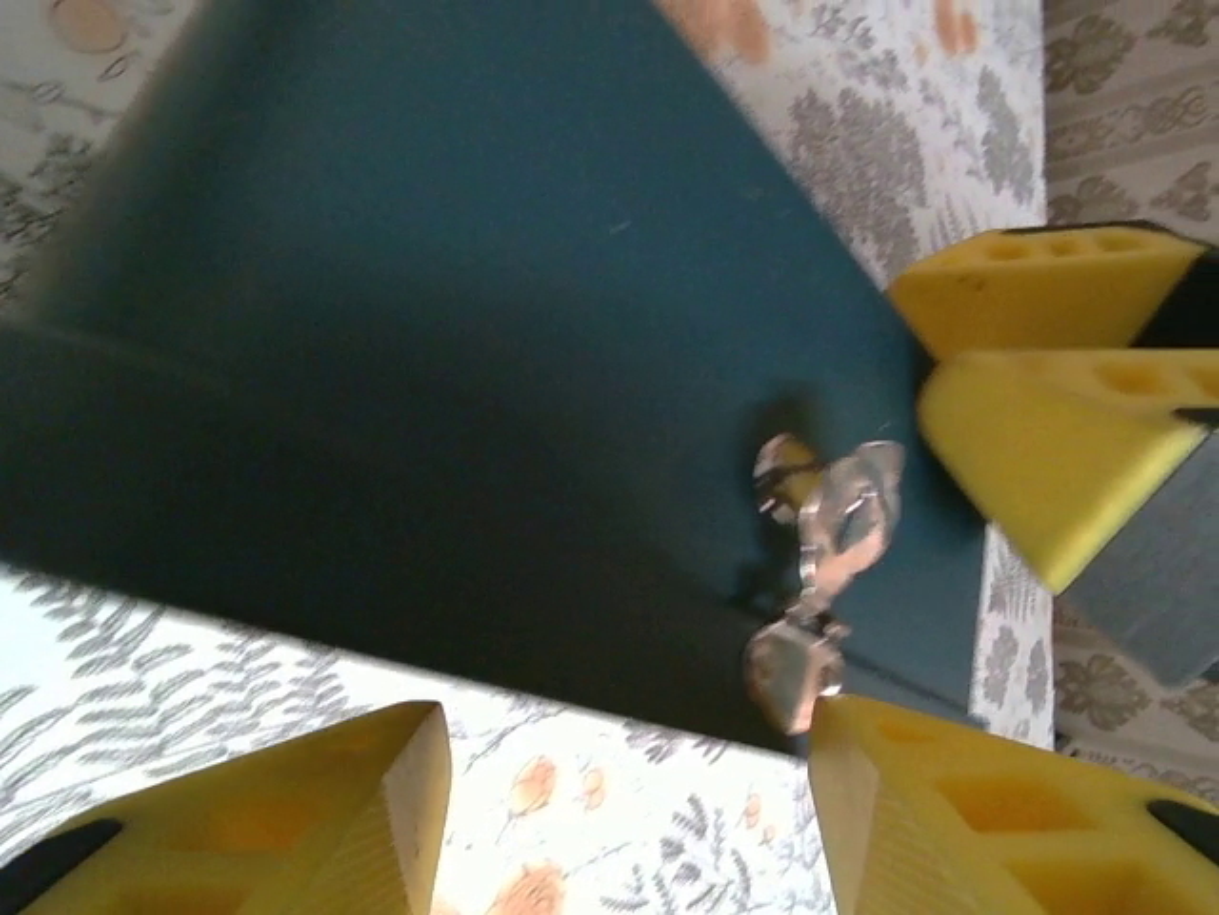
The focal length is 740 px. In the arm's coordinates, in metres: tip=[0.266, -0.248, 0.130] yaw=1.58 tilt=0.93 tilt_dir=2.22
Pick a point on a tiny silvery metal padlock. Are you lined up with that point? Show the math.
Tiny silvery metal padlock: pixel (823, 544)
Where the gripper would land if lowered straight down: (630, 730)
Error right in the image ≈ 0.019 m
Error up in the image ≈ 0.023 m
Image right, in the arm's axes = (cos(yaw), sin(yaw)) = (cos(1.58), sin(1.58)) = (-0.009, 1.000)
Image up, in the arm's axes = (-sin(yaw), cos(yaw)) = (-1.000, -0.009)
Move = error right × image right + error up × image up = 0.019 × (-0.009, 1.000) + 0.023 × (-1.000, -0.009) = (-0.023, 0.019) m
Goal = tip + move = (0.266, -0.248) + (-0.023, 0.019) = (0.243, -0.229) m
Length of the move = √((-0.023)² + 0.019²) = 0.030 m
Lined up (within 0.02 m)? 0.030 ≥ 0.02, so no
